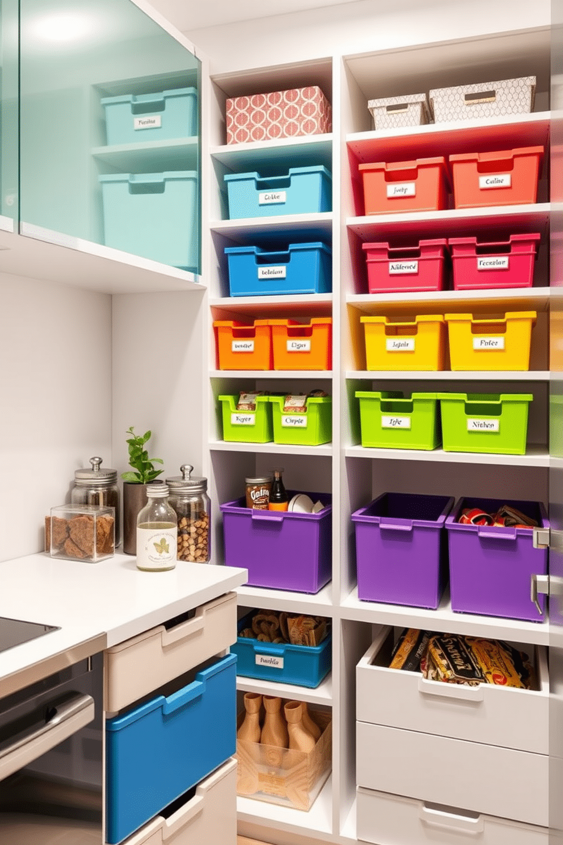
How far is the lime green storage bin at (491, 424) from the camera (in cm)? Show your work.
Edges: (441, 422), (527, 424)
Actual span: about 24.6 cm
Span in pixels = sqrt((527 - 441)^2 + (424 - 422)^2) = 86 px
Focal length: about 710 px
Depth = focal length * actual span / span in pixels = 710 * 24.6 / 86 = 203.1 cm
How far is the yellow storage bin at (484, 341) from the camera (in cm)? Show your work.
Edges: (444, 319), (536, 319)
Actual span: about 26.1 cm
Span in pixels = 536 - 444 = 92 px
Depth = focal length * actual span / span in pixels = 710 * 26.1 / 92 = 201.4 cm
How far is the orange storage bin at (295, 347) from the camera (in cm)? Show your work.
Edges: (272, 342), (332, 342)
Actual span: about 18.7 cm
Span in pixels = 332 - 272 = 60 px
Depth = focal length * actual span / span in pixels = 710 * 18.7 / 60 = 221.3 cm
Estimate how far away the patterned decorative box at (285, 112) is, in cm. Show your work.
Edges: (226, 120), (331, 108)
Actual span: about 33.1 cm
Span in pixels = sqrt((331 - 226)^2 + (120 - 108)^2) = 106 px
Depth = focal length * actual span / span in pixels = 710 * 33.1 / 106 = 221.7 cm
